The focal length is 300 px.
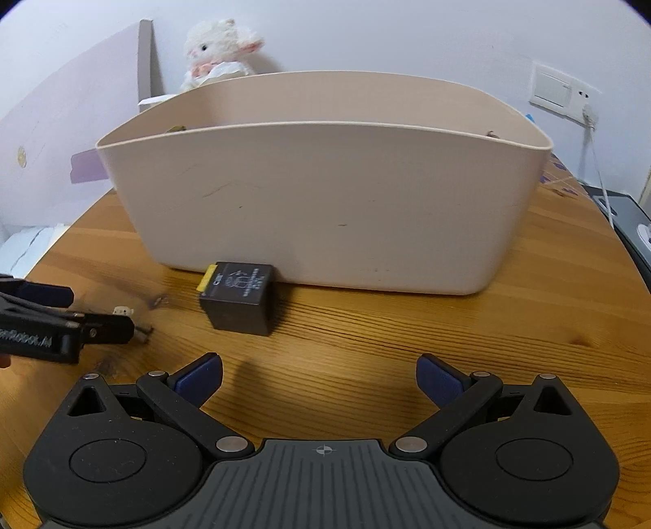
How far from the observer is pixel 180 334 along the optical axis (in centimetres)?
18.3

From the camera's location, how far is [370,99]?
26.1cm

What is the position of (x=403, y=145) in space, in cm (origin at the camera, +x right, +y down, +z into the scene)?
(3.2, -5.7, 11.1)

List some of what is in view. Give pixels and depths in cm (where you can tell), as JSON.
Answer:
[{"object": "white plush toy", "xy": [217, 51], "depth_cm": 36.7}, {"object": "cube", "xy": [240, 296], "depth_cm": 16.3}, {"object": "basket", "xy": [325, 203], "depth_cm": 14.1}, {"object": "bear", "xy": [123, 311]}, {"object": "cable", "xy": [586, 114]}]

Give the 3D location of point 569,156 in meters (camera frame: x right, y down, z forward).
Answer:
(0.499, -0.264, 0.431)

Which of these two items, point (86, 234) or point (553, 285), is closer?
point (553, 285)

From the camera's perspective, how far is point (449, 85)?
0.231m

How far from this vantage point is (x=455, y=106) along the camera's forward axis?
0.239 metres

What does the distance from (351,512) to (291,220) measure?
0.443ft

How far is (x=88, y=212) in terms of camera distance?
31.8 cm

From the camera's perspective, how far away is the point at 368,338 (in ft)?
0.584

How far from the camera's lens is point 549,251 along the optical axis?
230 millimetres

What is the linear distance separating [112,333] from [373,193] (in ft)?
0.570

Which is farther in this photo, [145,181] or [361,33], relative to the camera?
[361,33]

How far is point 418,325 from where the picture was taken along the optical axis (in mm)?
182

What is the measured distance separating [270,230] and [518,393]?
0.138 metres

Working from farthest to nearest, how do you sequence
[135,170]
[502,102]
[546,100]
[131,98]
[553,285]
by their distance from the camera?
[131,98]
[546,100]
[553,285]
[502,102]
[135,170]

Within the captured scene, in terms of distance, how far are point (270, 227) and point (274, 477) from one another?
0.430 ft
